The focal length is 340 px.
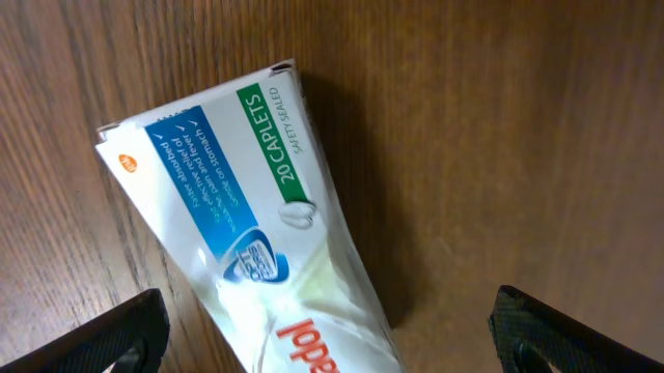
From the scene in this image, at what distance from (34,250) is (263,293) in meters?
0.087

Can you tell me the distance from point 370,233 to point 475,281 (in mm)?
56

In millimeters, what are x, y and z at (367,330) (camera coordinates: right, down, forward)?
(11, 47, 110)

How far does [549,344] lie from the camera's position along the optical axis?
0.072 m

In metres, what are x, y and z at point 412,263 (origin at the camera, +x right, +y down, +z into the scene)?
(0.033, 0.032, 0.141)

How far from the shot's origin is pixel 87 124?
10.6 centimetres

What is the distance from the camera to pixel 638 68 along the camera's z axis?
0.415ft

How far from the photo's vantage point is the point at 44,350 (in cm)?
6.2

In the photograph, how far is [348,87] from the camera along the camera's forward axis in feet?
0.372

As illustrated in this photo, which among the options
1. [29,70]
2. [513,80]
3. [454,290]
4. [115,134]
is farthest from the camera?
[454,290]

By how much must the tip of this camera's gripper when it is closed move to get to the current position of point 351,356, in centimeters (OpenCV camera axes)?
(0.7, 2.3, 1.6)

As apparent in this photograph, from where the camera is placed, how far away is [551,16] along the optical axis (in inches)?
4.53

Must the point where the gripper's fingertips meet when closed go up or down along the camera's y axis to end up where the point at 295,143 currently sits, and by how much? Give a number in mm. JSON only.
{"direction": "up", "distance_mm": 45}

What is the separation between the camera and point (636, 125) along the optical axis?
134mm

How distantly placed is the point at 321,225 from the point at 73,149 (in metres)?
0.085

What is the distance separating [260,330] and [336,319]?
2.4 cm

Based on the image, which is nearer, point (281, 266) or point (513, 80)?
point (281, 266)

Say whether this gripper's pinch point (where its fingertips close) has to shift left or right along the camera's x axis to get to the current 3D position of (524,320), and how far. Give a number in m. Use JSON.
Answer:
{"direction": "right", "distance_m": 0.047}

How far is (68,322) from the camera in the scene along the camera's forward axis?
0.419ft

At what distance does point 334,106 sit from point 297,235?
4.8 centimetres

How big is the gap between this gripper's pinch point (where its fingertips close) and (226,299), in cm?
3.1

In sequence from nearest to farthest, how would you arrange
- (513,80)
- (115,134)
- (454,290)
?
(115,134) < (513,80) < (454,290)

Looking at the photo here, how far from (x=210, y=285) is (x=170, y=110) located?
0.050 meters

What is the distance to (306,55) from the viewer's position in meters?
0.108

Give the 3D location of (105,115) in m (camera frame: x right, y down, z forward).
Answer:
(-0.072, -0.023, 0.106)

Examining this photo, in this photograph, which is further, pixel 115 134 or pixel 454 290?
pixel 454 290

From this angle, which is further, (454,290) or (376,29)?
(454,290)
